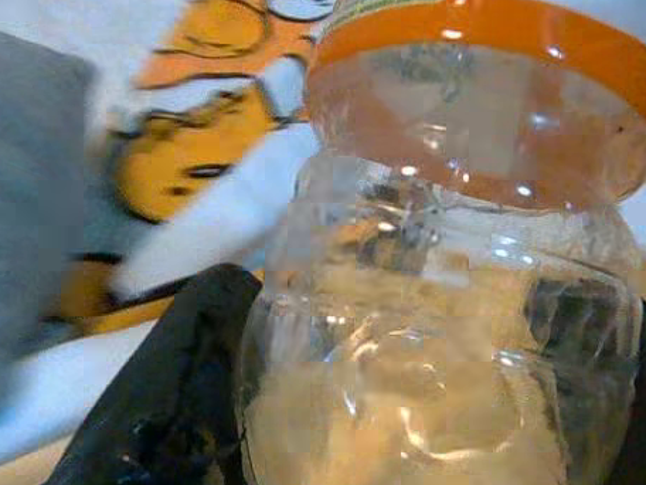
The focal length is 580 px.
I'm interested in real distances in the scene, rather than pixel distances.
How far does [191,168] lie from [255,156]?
54mm

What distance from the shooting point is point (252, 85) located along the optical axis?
414mm

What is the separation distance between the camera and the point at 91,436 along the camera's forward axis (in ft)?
0.212

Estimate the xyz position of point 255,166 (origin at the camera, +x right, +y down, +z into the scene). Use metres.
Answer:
(-0.036, -0.040, 0.310)

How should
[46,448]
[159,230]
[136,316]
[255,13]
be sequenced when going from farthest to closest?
[255,13]
[159,230]
[136,316]
[46,448]

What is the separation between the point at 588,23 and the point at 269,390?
0.060 metres

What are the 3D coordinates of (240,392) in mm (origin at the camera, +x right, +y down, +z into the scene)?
(-11, 20, 78)

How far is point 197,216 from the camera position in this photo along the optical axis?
286 millimetres

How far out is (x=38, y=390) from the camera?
7.10 inches

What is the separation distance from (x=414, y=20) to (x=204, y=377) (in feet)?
0.168

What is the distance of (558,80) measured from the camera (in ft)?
0.224

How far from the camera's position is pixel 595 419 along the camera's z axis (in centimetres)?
6.9

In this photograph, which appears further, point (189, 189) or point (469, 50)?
point (189, 189)

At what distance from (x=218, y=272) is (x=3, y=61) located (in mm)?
259

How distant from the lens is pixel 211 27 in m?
0.525

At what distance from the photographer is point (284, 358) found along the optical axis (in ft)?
0.248

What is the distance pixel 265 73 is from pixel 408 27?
1.216 ft

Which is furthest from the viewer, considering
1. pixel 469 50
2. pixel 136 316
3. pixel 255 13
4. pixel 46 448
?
pixel 255 13

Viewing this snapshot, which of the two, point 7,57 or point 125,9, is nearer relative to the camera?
point 7,57

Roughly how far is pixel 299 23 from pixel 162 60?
0.121 metres

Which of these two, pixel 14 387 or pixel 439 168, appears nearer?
pixel 439 168

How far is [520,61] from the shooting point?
68 millimetres

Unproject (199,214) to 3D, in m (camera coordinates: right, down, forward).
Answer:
(-0.060, -0.013, 0.286)
